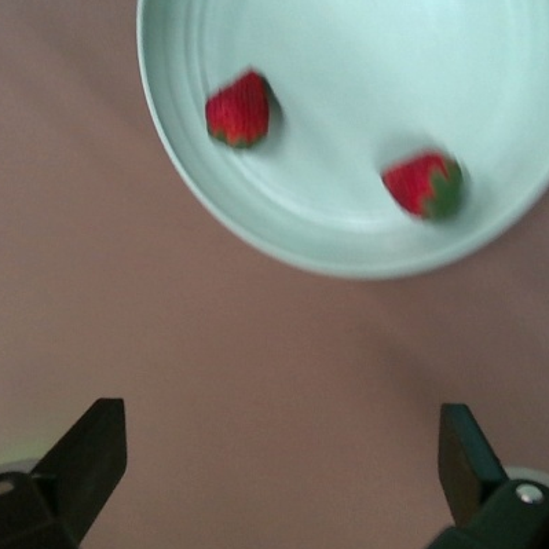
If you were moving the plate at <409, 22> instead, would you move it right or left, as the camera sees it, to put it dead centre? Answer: left
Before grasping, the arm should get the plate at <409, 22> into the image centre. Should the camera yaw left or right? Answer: right
